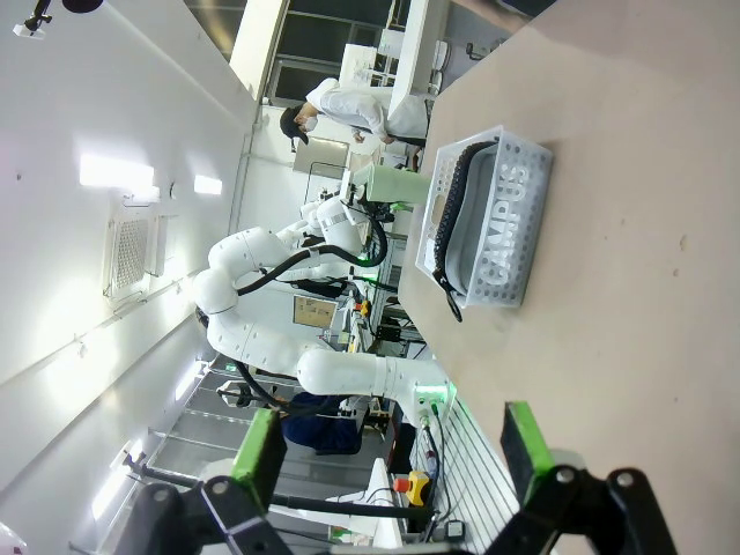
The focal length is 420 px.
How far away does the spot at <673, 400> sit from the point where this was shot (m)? 0.23
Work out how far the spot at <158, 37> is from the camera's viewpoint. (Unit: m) 2.42
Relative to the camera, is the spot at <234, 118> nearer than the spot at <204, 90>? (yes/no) no
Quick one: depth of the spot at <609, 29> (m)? 0.33
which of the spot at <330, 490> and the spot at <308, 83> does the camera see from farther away spot at <308, 83>
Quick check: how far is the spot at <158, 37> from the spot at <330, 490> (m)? 4.13
